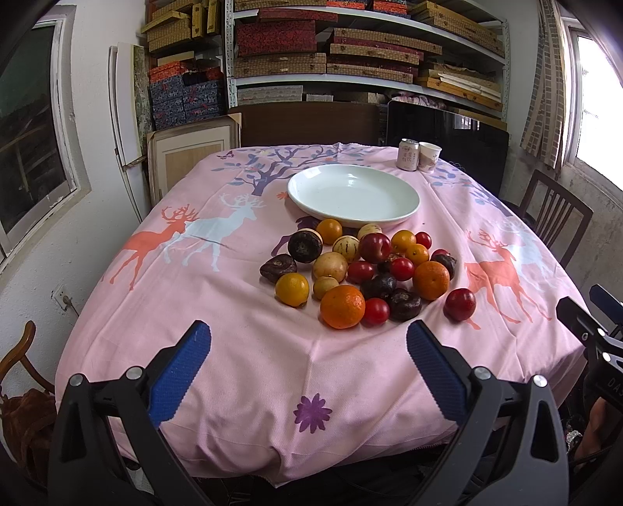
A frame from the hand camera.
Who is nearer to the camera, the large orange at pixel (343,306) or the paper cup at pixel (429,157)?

The large orange is closer to the camera.

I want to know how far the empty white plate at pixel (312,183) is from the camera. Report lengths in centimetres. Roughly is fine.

Close to 50 cm.

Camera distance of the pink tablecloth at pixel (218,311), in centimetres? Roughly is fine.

That's 25 cm.

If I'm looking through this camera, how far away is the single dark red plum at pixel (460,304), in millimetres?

About 225 mm.

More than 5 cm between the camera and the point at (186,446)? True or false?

True.

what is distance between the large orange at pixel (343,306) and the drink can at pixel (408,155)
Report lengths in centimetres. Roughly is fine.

roughly 58 cm

